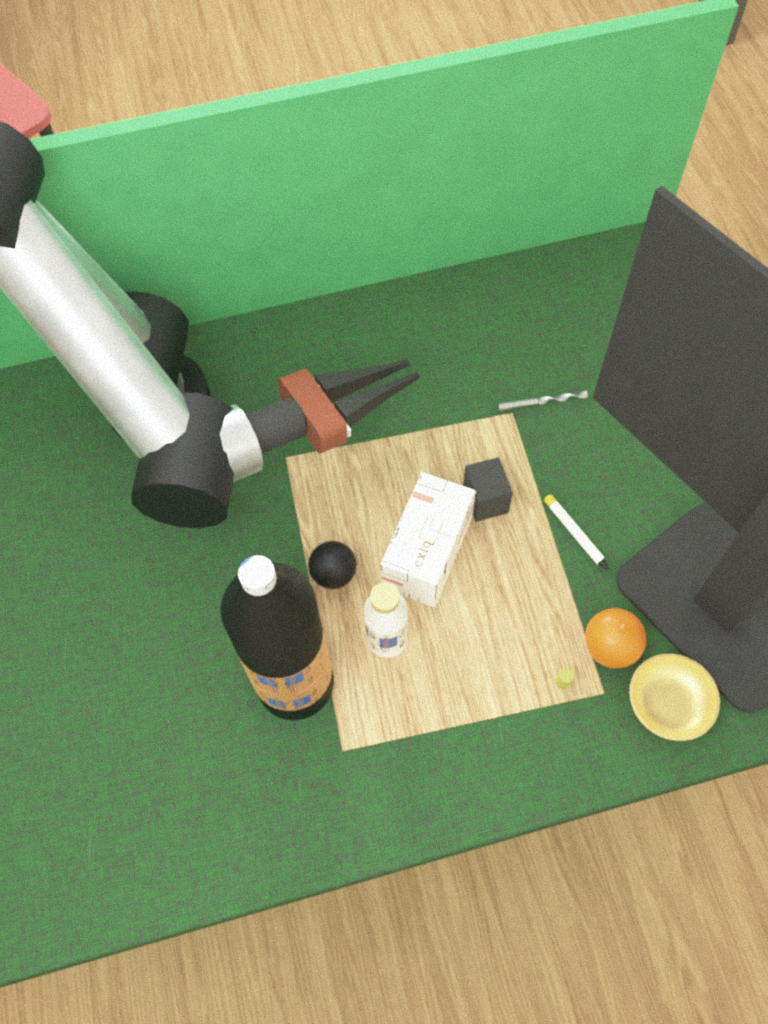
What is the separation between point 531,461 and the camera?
3.969 ft

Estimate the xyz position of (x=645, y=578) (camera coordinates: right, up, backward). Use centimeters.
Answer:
(30.6, -7.8, -112.3)

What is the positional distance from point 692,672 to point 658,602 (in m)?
0.089

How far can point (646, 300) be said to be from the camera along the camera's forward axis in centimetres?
90.2

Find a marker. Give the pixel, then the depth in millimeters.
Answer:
(576, 531), 1151 millimeters

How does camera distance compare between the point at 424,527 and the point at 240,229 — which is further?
the point at 240,229

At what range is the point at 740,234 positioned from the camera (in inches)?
92.00

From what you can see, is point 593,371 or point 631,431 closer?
point 631,431

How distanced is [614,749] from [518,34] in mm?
2296

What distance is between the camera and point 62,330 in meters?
0.953

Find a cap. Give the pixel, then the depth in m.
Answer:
[564, 678], 1.052 m

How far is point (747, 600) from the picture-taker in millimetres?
1014

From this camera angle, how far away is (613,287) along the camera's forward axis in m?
1.333

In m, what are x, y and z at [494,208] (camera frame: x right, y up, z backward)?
(0.147, 0.405, -1.281)

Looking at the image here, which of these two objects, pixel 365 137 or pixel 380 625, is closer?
pixel 380 625

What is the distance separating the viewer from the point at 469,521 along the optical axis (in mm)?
1162

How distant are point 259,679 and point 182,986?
94.6 cm

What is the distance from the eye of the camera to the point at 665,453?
1.028 metres

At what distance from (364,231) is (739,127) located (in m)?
1.695
